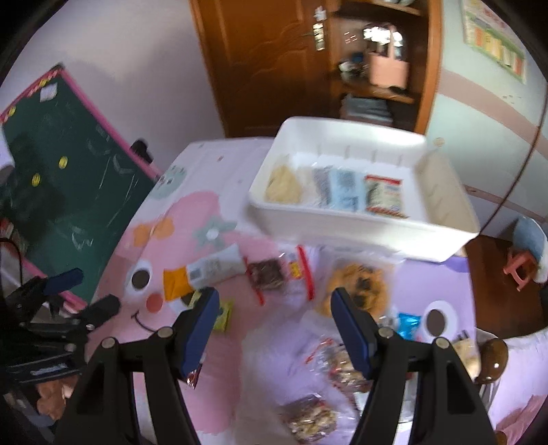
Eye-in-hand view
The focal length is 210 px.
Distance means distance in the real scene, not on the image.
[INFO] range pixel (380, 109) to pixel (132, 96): 133 centimeters
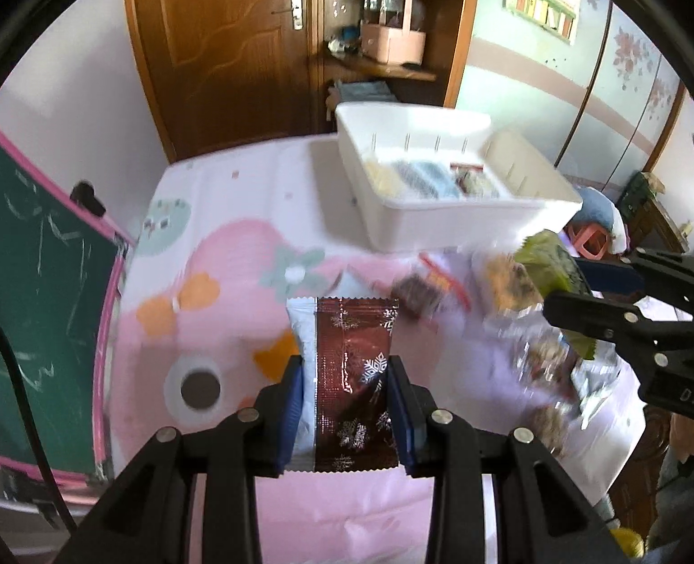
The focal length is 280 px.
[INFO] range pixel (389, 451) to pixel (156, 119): 168 centimeters
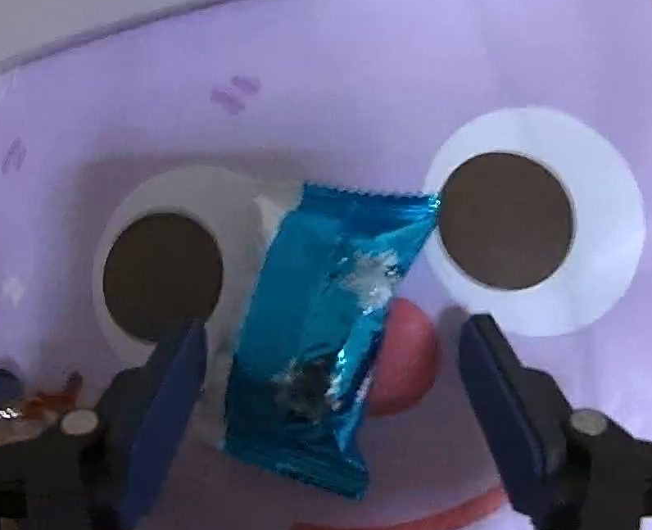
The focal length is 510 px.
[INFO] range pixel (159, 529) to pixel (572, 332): 13 centimeters
